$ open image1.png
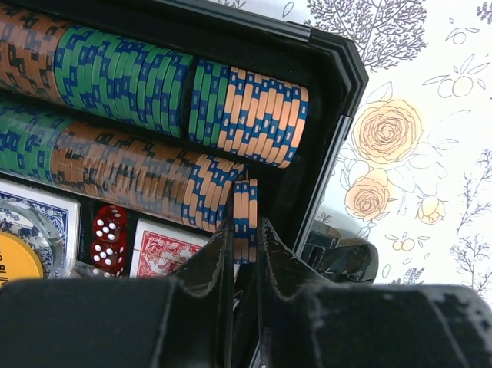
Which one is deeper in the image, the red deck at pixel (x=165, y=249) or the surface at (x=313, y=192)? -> red deck at pixel (x=165, y=249)
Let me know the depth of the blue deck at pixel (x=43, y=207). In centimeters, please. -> 17.7
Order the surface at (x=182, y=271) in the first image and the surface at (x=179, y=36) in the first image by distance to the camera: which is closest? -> surface at (x=182, y=271) in the first image
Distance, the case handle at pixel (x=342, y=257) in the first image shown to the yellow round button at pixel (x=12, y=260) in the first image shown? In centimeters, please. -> 19.1
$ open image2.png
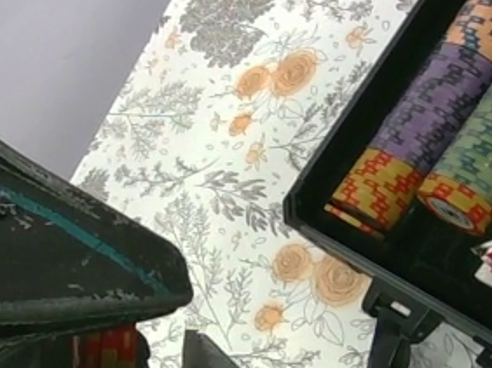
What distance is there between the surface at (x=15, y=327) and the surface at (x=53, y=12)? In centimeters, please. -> 63.4
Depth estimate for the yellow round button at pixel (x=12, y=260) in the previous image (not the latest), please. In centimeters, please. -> 17.6
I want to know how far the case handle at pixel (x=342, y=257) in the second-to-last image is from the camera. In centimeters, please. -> 16.2
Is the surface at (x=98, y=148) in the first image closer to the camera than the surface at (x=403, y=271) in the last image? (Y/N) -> Y.
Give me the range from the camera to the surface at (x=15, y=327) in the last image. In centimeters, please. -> 11.5
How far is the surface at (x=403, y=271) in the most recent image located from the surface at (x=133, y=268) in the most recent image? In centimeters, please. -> 25.4
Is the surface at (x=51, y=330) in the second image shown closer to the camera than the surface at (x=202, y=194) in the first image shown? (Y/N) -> Y.
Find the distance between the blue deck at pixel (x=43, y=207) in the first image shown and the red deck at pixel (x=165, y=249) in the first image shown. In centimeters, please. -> 7.7
